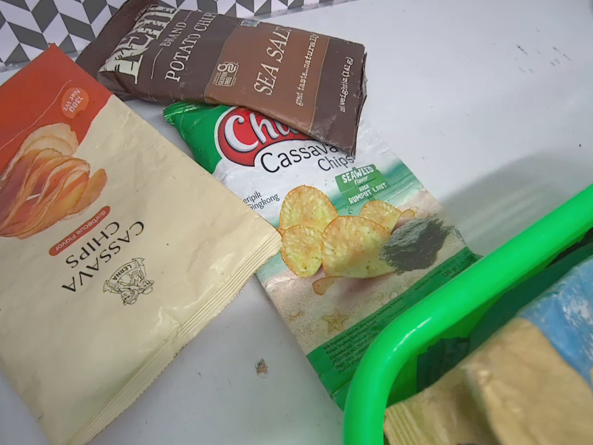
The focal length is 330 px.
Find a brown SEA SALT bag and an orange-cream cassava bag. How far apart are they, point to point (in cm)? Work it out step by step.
Brown SEA SALT bag: pixel (240, 64), depth ≈ 30.3 cm
Orange-cream cassava bag: pixel (66, 236), depth ≈ 22.7 cm
Difference in the image plane ≈ 19.2 cm
Depth difference = 30.3 - 22.7 = 7.6 cm
Distance = sqrt(difference in the image plane^2 + depth difference^2) = sqrt(19.2^2 + 7.6^2) = 20.6 cm
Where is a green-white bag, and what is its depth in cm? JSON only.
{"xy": [330, 216], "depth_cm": 27.4}
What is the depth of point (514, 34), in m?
0.438
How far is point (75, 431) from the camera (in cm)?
18.7
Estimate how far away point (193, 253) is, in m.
0.228
